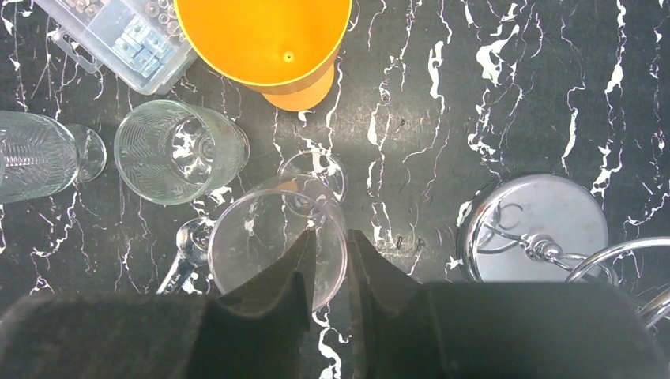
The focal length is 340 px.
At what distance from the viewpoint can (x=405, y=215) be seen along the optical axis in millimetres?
346

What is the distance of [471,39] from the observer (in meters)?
0.32

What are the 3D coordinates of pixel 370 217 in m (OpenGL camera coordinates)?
(0.035, -0.025, -0.345)

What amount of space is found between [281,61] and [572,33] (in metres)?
0.28

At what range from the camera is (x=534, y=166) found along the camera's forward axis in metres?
0.34

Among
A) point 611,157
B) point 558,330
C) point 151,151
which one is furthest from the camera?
point 611,157

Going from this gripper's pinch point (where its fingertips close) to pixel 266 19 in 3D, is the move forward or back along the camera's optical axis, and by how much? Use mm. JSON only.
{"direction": "forward", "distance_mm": 78}

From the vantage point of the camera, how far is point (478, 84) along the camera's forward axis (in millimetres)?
329

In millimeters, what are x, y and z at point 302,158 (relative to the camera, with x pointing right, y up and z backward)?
(-33, 34, -334)

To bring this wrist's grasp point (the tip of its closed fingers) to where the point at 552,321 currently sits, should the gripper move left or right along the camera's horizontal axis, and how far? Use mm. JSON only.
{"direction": "right", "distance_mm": 22}

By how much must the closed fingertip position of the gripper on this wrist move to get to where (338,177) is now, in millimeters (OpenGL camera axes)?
(5, 35, -189)

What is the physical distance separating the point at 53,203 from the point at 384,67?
0.35 metres

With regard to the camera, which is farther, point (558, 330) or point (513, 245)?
point (513, 245)

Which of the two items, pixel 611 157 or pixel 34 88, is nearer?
pixel 34 88

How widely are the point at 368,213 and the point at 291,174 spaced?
8.6 centimetres

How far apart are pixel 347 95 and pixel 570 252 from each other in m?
0.27

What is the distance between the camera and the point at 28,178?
0.782 ft

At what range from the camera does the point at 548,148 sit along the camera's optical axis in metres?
0.34

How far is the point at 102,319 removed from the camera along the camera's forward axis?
32 mm

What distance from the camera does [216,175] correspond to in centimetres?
23.3

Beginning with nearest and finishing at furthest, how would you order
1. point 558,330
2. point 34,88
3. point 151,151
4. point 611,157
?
point 558,330 < point 151,151 < point 34,88 < point 611,157

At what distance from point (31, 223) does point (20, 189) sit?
0.13 m

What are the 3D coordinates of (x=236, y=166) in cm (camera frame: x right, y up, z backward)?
(-8.0, 2.1, -27.6)

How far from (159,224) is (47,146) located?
0.387 ft

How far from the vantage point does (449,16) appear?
0.32 metres

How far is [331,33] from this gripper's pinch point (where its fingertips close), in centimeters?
11.1

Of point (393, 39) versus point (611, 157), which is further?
point (611, 157)
